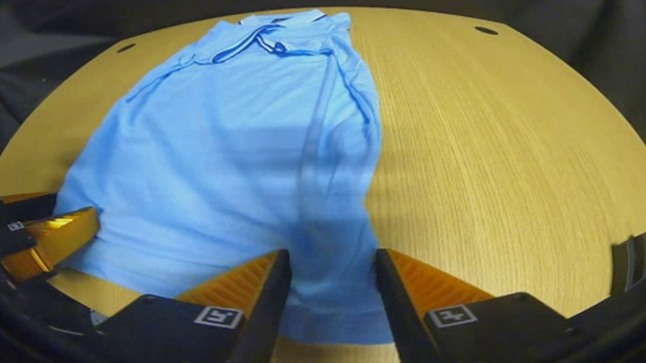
- The table at <506, 162> and point <106, 278>: which is further from the camera? Use a full sentence.
- Of the two, the table at <506, 162> and point <106, 278>, the farther is the table at <506, 162>.
- What's the 3D distance the table at <506, 162> to the shirt at <229, 179>? Round it. Use a full sentence.
- Going straight from the table at <506, 162> to the shirt at <229, 179> covers 9 in.
- Say the depth of point <460, 148>. Round it. Use a full sentence.
- The camera is separated from point <460, 148> by 8 in.
- How far from the camera would you say the shirt at <229, 179> is? Round it. Use a full sentence.
- The distance from the camera to the shirt at <229, 179> is 8 in.
- Could you estimate how far point <362, 216> is from the camera? Round it. Use a full sentence.
- From the viewpoint of this photo, point <362, 216> is 7 in away.
